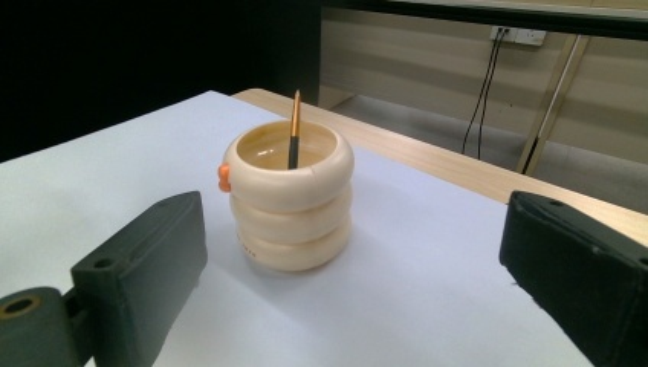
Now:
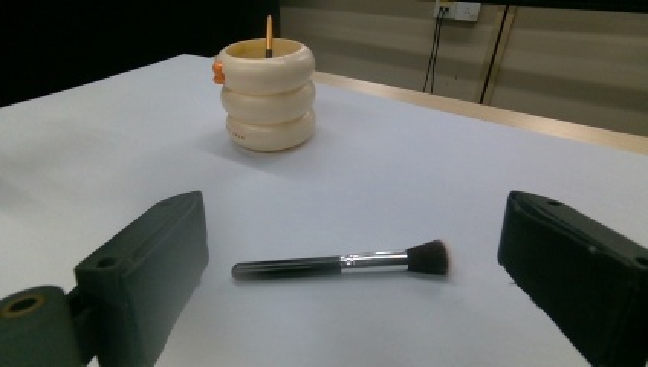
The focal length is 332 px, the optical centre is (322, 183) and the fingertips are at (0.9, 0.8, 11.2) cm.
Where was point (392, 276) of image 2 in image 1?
out of view
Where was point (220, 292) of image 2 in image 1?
out of view
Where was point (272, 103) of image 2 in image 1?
[294, 221]
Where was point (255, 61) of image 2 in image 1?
[274, 173]
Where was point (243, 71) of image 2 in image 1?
[257, 183]
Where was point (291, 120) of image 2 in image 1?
[318, 237]
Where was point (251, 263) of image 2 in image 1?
out of view
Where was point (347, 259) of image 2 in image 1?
out of view
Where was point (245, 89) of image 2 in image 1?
[258, 204]
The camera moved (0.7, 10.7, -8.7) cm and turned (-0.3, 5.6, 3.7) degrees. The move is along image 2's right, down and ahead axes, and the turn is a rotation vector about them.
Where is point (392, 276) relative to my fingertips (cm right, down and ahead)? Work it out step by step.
In image 1: out of view, so can't triangulate
Depth ≈ 22.7 cm
Right of the camera = (x − centre x) × depth / focal length = (392 − 322) × 22.7 / 332 = 4.8 cm
Down from the camera = (y − centre y) × depth / focal length = (276 − 183) × 22.7 / 332 = 6.4 cm
From the fingertips = (right, down, depth) − fingertips = (4.8, 6.4, 22.7) − (0.9, 0.8, 11.2) = (3.9, 5.6, 11.5) cm
Between the fingers? no
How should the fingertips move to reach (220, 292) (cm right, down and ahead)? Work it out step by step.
In image 1: out of view, so can't triangulate
Depth ≈ 21.9 cm
Right of the camera = (x − centre x) × depth / focal length = (220 − 322) × 21.9 / 332 = -6.7 cm
Down from the camera = (y − centre y) × depth / focal length = (292 − 183) × 21.9 / 332 = 7.2 cm
From the fingertips = (right, down, depth) − fingertips = (-6.7, 7.2, 21.9) − (0.9, 0.8, 11.2) = (-7.6, 6.4, 10.7) cm
Between the fingers? no
